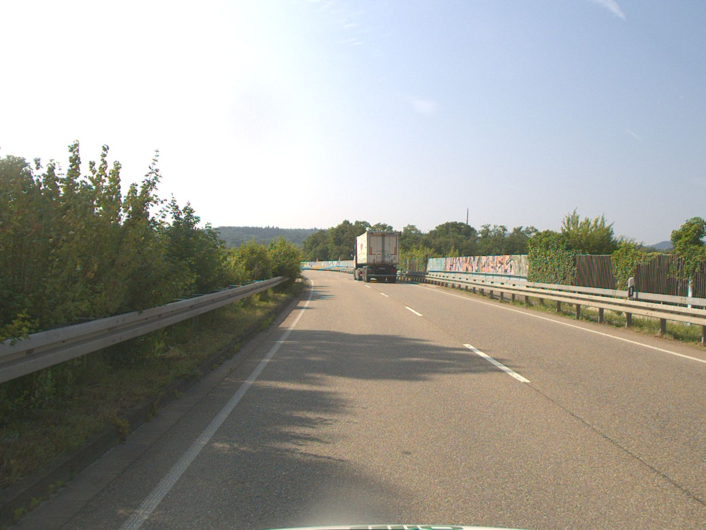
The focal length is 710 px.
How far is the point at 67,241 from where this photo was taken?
5.94m

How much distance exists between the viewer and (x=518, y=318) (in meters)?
21.0

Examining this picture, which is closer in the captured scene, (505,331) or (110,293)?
(110,293)

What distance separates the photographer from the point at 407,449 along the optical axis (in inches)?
237

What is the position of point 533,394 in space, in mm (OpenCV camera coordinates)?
(2186, 1498, 8598)

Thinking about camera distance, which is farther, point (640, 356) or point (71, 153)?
point (640, 356)

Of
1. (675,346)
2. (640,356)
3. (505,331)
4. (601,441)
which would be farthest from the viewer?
(505,331)

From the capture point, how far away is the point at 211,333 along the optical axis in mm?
13241

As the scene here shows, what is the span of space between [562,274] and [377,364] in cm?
2349

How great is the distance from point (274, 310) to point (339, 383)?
11748mm

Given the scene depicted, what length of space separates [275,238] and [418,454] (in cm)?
2715

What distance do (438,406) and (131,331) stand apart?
3.59m

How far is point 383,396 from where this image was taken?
8.37 metres

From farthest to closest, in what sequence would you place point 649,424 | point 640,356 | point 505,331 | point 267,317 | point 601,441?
point 267,317 → point 505,331 → point 640,356 → point 649,424 → point 601,441

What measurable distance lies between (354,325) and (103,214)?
1107 cm

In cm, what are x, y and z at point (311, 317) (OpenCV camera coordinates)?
(-119, 144, 2056)

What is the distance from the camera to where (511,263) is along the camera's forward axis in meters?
41.7

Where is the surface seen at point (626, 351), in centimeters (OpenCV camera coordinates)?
(511, 154, 1323)

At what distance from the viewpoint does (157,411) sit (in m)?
7.19

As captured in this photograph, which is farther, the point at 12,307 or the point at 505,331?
the point at 505,331

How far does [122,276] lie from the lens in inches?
292

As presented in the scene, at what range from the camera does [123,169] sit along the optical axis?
24.9 ft

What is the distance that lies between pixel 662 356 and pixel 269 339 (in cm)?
750
